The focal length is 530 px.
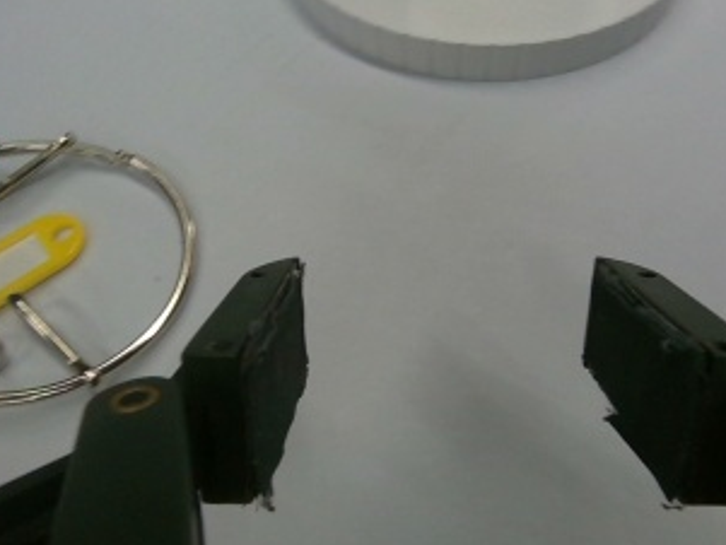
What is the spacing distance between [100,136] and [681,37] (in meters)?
0.217

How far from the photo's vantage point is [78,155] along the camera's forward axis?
184mm

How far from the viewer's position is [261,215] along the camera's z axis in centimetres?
16.8

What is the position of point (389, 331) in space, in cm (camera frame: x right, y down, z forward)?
(0.8, 1.6, 14.6)

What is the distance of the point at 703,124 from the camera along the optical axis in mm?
170

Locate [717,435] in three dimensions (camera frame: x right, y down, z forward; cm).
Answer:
(4.8, 2.2, 6.7)

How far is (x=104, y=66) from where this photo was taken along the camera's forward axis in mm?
206

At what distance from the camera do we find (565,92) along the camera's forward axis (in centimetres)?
18.1

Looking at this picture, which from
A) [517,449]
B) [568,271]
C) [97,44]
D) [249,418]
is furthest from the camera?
[97,44]

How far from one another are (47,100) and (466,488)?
0.197 metres

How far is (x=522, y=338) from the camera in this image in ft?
0.465

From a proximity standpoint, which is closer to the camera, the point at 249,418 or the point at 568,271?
the point at 249,418

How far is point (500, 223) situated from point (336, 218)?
51 mm

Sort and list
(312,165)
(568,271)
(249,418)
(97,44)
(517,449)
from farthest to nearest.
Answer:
(97,44) > (312,165) > (568,271) > (517,449) > (249,418)

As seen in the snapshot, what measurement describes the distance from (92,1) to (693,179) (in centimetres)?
24.3

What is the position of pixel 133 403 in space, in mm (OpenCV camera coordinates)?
(-29, 16, 68)

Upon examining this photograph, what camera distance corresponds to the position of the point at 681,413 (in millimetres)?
70

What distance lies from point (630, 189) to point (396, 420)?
0.103 m

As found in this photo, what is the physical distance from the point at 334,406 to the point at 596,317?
0.072m

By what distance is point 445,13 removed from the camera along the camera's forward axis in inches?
7.33

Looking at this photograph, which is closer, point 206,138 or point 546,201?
point 546,201

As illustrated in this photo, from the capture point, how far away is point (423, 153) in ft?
0.570

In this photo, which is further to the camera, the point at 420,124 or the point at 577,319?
the point at 420,124
